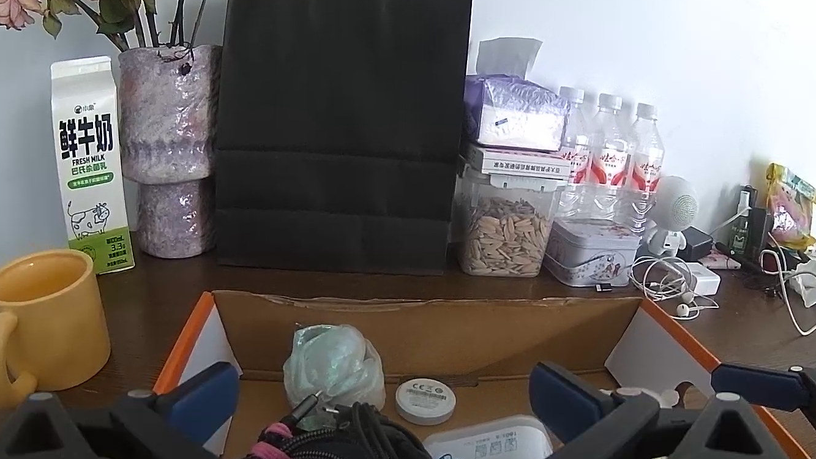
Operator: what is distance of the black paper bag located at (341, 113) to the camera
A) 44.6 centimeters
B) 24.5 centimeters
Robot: A
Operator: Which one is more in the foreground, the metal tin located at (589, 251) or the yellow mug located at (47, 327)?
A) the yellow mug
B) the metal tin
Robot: A
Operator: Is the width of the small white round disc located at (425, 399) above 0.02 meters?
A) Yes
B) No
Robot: A
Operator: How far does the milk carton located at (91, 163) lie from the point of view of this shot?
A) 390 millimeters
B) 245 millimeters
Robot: A
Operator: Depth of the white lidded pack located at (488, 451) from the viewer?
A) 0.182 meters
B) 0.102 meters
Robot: A
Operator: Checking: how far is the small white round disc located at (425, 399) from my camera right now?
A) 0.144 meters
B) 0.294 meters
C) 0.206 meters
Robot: B
